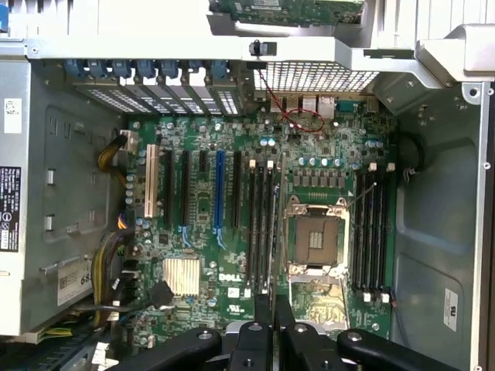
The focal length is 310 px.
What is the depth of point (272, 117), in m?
0.363
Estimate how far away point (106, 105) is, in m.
0.327
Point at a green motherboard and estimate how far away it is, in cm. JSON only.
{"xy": [305, 13], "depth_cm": 32.3}
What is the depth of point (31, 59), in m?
0.224
